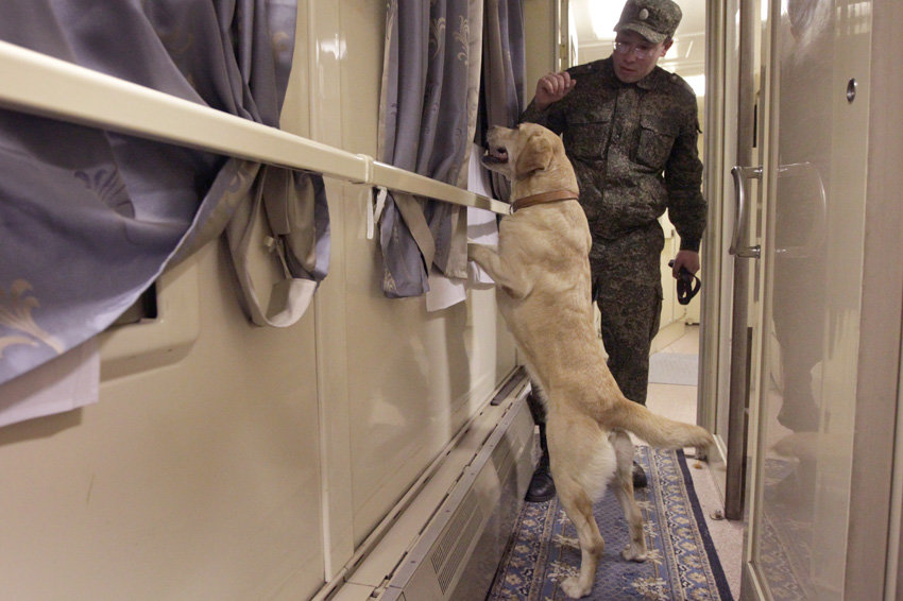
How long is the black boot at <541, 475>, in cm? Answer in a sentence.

The actual length of the black boot at <541, 475> is close to 27.9 cm.

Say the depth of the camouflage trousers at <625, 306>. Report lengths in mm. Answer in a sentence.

The camera sees the camouflage trousers at <625, 306> at a depth of 2354 mm.

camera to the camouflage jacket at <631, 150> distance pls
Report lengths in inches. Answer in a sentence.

Relative to the camera, the camouflage jacket at <631, 150> sits at a depth of 91.9 in.

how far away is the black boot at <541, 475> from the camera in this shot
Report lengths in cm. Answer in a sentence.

The black boot at <541, 475> sits 252.0 cm from the camera.

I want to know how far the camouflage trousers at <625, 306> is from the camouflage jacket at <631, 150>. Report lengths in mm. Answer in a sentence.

The camouflage trousers at <625, 306> and the camouflage jacket at <631, 150> sit about 530 mm from each other.

